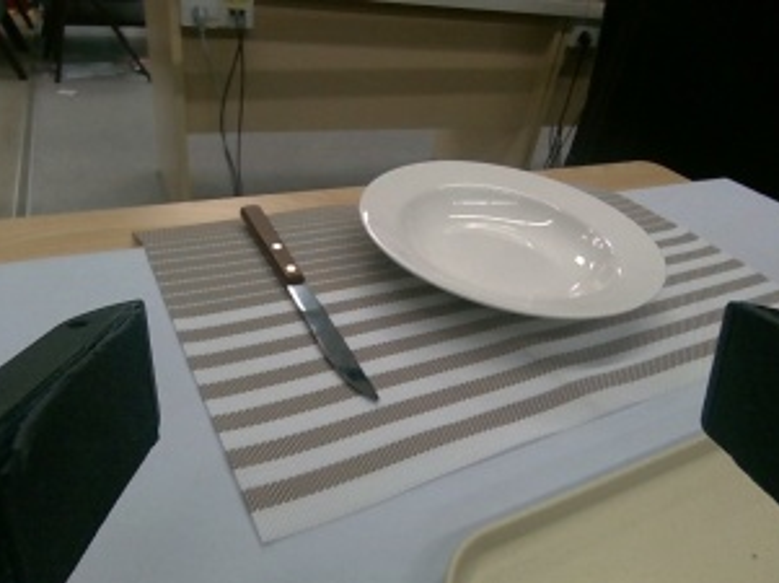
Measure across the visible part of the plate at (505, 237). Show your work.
Real size ≈ 20.6 cm
Edges: (366, 191), (658, 288)
Size in pixels = sqrt((658 - 366)^2 + (288 - 191)^2) = 308 px
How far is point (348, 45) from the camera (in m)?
1.555
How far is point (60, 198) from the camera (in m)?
1.754
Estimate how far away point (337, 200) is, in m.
0.522
